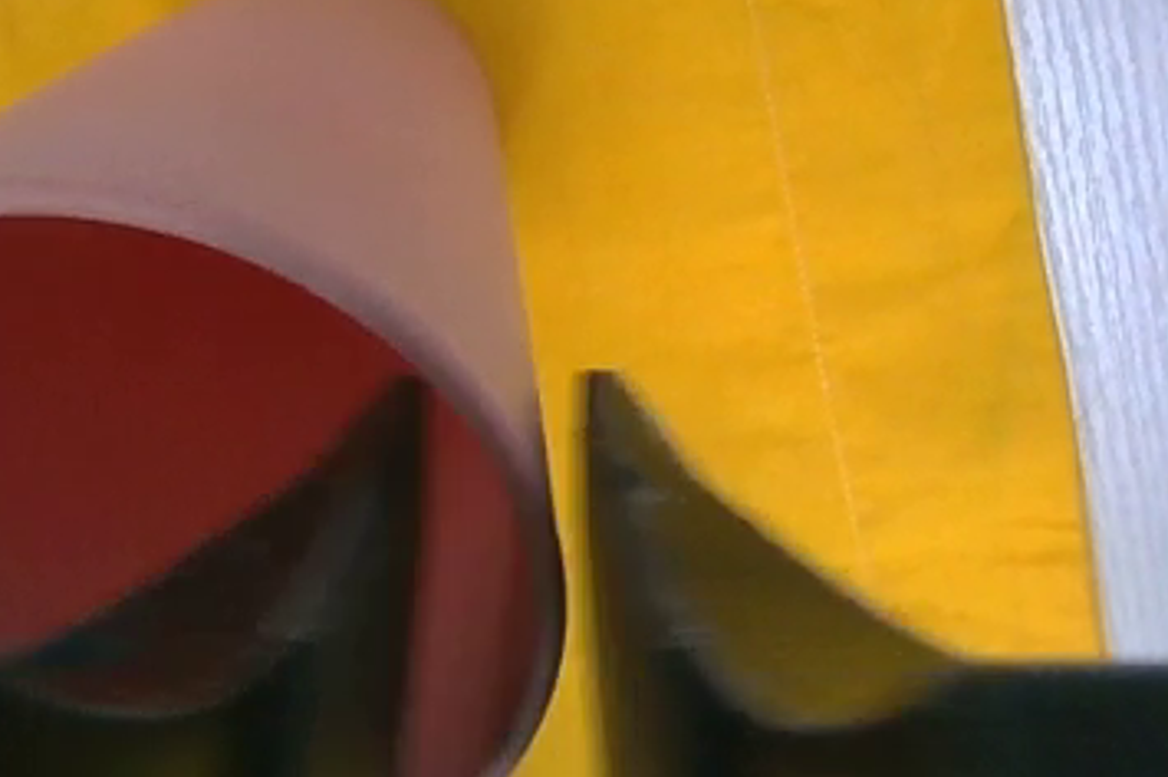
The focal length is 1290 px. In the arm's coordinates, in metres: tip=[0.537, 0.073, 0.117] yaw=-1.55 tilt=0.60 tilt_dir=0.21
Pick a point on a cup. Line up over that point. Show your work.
Cup: at (271, 123)
Going straight down, the gripper lands at: (567, 188)
Gap right in the picture ≈ -0.024 m
Gap up in the picture ≈ 0.032 m
Picture right, in the arm's axes = (cos(yaw), sin(yaw)) = (cos(-1.55), sin(-1.55)) = (0.021, -1.000)
Picture up, in the arm's axes = (-sin(yaw), cos(yaw)) = (1.000, 0.021)
Move = gap right · picture right + gap up · picture up = -0.024 · (0.021, -1.000) + 0.032 · (1.000, 0.021) = (0.031, 0.025) m
New position = tip + move = (0.537, 0.073) + (0.031, 0.025) = (0.568, 0.098) m
Length of the move = √(0.031² + 0.025²) = 0.040 m
Already lined up (within 0.02 m)? 0.040 ≥ 0.02, so no
